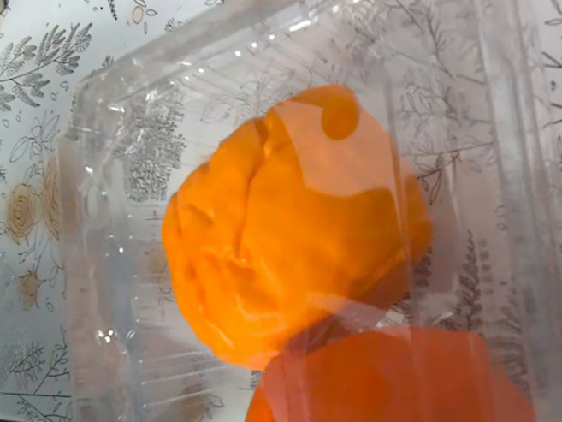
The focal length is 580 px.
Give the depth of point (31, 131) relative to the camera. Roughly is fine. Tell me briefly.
From the viewpoint of this photo, point (31, 131) is 13 inches away.
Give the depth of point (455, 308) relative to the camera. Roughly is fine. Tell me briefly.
From the viewpoint of this photo, point (455, 308) is 6 inches away.
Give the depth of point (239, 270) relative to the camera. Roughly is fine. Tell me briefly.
From the viewpoint of this photo, point (239, 270) is 6 inches away.
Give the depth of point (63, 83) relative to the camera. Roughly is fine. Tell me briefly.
From the viewpoint of this photo, point (63, 83) is 12 inches away.
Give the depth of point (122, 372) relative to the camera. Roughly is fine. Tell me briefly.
From the viewpoint of this photo, point (122, 372) is 11 inches away.
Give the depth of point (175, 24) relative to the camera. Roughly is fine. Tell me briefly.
From the viewpoint of this photo, point (175, 24) is 10 inches away.
